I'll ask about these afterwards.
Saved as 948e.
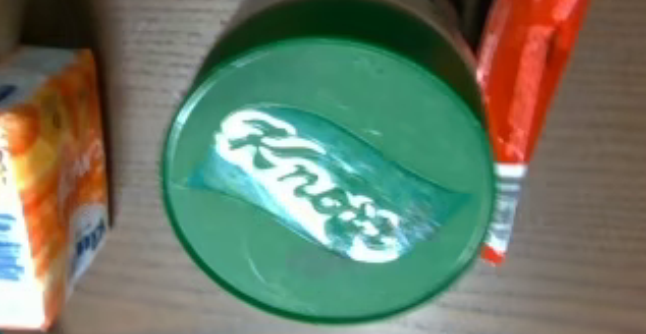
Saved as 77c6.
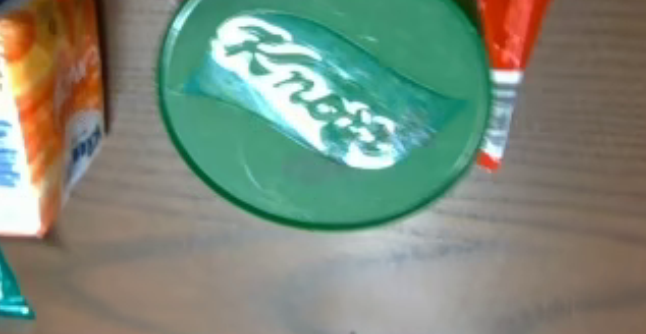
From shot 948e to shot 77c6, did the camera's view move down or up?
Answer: down
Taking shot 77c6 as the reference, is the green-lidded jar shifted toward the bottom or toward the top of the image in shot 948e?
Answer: toward the bottom
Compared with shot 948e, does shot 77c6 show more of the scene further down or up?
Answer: down
